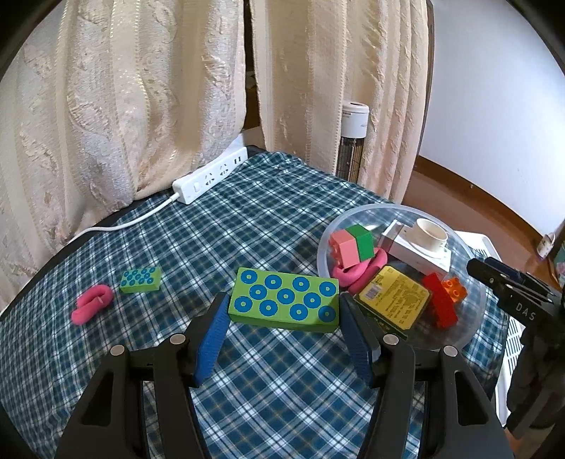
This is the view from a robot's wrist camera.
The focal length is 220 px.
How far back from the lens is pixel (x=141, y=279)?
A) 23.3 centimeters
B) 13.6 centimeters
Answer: A
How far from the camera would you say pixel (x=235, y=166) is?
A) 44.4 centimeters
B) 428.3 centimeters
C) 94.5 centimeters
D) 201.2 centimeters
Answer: A
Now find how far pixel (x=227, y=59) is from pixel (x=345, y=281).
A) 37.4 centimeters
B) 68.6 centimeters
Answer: A
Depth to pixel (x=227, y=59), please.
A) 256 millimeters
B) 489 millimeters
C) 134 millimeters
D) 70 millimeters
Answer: A
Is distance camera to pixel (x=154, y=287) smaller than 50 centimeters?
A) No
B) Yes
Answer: B
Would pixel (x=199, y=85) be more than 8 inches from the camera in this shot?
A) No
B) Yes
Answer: B
